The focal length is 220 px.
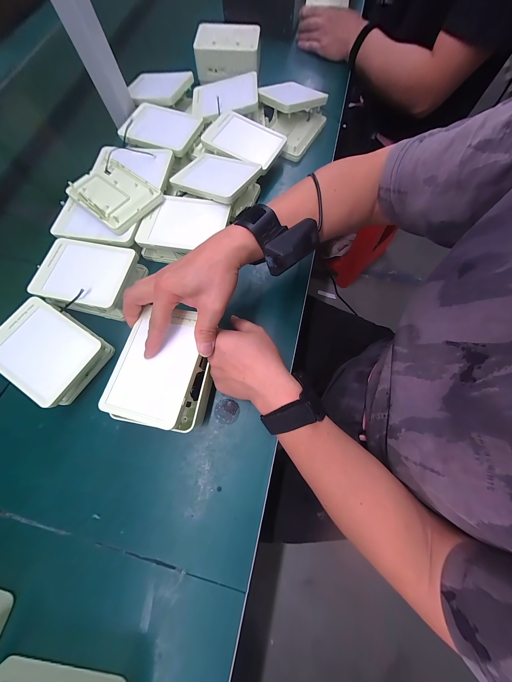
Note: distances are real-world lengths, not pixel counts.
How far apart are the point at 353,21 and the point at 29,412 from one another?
98.5 centimetres

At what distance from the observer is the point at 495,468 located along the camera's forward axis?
17.0cm

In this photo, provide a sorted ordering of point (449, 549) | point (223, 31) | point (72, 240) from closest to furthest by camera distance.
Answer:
point (449, 549) → point (72, 240) → point (223, 31)

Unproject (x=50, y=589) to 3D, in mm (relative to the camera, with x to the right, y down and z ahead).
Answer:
(-238, 288, 252)

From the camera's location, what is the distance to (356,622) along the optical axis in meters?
0.777

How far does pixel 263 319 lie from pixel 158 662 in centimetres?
42.2

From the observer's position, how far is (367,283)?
3.718 ft

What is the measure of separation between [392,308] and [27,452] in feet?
4.596

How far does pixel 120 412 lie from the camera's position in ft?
0.786

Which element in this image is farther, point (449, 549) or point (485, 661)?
point (449, 549)

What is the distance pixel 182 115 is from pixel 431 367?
0.599 metres

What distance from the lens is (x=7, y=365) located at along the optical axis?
0.278 meters

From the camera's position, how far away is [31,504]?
271mm

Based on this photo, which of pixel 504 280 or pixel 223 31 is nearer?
pixel 504 280

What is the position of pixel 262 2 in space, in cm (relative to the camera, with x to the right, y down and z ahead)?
(1.5, -78.5, 50.4)

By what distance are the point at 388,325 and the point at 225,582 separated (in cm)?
128.0

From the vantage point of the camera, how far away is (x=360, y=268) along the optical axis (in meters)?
1.079

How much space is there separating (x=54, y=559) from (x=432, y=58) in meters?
0.998

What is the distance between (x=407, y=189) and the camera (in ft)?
0.768

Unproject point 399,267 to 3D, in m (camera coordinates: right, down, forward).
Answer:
(0.744, -0.382, 1.126)

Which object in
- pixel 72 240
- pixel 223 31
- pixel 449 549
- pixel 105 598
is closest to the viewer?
pixel 449 549

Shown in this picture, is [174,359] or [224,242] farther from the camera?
[174,359]

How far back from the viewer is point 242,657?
736 mm
